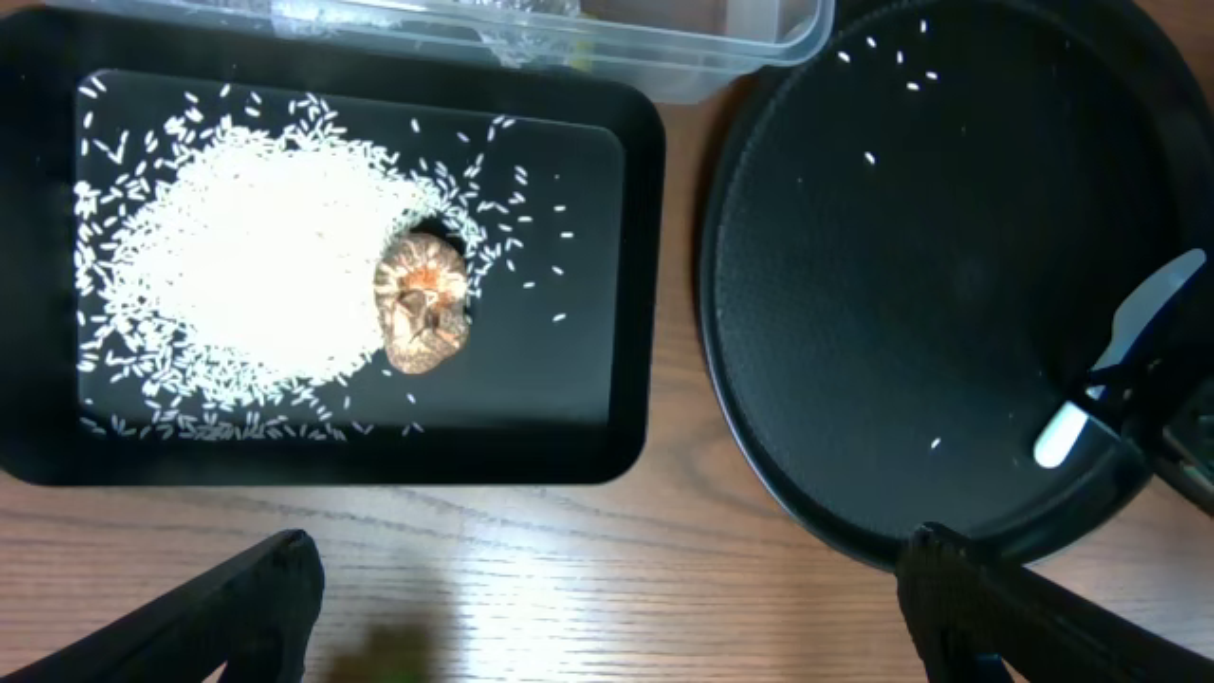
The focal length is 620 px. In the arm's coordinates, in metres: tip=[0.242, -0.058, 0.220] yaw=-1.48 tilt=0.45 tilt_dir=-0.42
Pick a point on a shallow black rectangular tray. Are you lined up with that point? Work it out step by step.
Shallow black rectangular tray: pixel (533, 410)
Where the gripper would land: (508, 376)
Offset right in the picture ≈ 0.013 m
Offset up in the picture ≈ -0.018 m
Picture right, in the arm's axes = (cos(yaw), sin(yaw)) = (cos(-1.48), sin(-1.48)) = (0.091, -0.996)
Picture up, in the arm's axes = (-sin(yaw), cos(yaw)) = (0.996, 0.091)
Move = offset right × picture right + offset up × picture up = 0.013 × (0.091, -0.996) + (-0.018) × (0.996, 0.091) = (-0.017, -0.015) m
Target = tip + move = (0.242, -0.058) + (-0.017, -0.015) = (0.225, -0.073) m
Length of the move = √((-0.017)² + (-0.015)²) = 0.023 m
Lined up (within 0.02 m)? 0.023 ≥ 0.02, so no
